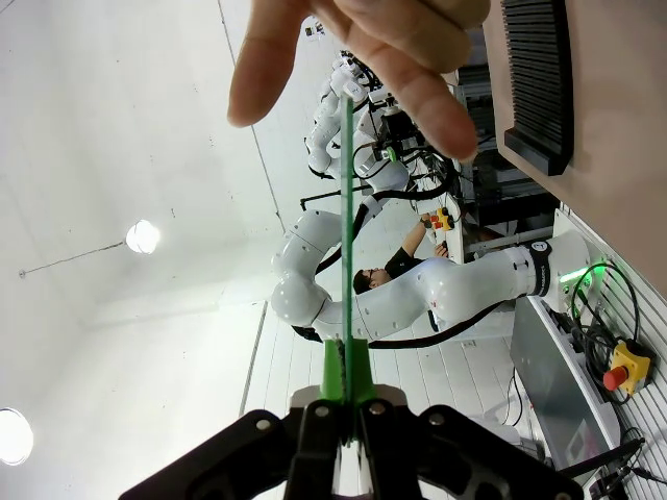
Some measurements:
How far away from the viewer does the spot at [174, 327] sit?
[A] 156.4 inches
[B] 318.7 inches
[A]

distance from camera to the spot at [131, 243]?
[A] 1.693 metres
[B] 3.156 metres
[B]

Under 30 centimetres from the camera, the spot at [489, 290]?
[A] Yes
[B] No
[B]

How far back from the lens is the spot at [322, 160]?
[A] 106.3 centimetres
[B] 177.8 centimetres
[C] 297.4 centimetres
[B]

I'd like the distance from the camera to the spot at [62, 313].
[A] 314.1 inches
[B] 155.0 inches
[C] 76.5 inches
[B]

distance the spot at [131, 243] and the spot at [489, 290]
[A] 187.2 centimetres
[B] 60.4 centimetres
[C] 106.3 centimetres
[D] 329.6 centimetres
[D]

